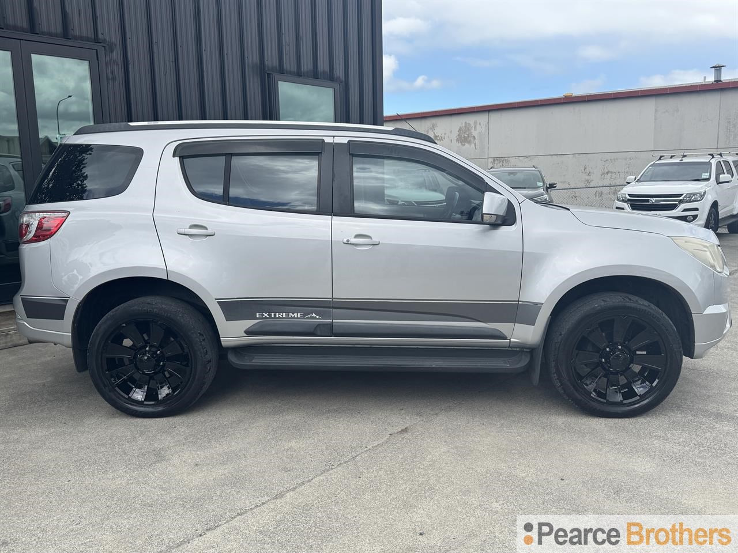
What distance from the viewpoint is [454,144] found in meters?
23.7

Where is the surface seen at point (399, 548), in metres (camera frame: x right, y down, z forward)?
(0.13, 1.15, 2.57)

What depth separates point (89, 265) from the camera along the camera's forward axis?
3.93 meters

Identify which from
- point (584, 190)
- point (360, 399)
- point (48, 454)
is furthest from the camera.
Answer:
point (584, 190)

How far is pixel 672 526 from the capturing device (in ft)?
8.93

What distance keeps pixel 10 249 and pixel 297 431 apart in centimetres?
444

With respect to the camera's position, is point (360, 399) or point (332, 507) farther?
point (360, 399)

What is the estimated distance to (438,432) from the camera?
3766 millimetres

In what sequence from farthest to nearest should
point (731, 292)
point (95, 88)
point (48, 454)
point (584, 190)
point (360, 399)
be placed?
point (584, 190), point (731, 292), point (95, 88), point (360, 399), point (48, 454)

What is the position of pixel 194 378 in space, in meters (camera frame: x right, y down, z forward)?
(-1.15, 0.68, 4.00)

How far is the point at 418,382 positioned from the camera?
4711mm

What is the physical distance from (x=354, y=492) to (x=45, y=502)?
151cm

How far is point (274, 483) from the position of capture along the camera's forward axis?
314cm

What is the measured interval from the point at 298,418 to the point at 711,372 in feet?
11.0

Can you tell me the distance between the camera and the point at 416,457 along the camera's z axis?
3418mm

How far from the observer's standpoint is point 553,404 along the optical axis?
4.28 m

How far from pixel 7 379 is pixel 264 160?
113 inches

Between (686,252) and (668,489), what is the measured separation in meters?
1.61

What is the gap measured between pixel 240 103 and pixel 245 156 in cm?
411

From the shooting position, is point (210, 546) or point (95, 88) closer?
point (210, 546)

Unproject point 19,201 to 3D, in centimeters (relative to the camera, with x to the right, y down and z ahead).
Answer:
(-372, -79, 646)

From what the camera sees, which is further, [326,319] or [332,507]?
[326,319]

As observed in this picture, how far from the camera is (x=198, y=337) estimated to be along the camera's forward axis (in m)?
3.96
